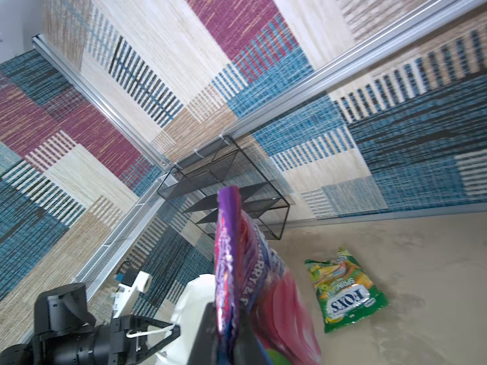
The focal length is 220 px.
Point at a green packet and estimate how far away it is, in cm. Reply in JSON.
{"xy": [349, 296], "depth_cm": 45.7}
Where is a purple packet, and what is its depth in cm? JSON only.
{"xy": [228, 243], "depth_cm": 8.2}
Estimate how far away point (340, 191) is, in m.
0.61
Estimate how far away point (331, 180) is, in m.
0.60
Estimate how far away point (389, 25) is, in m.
0.30
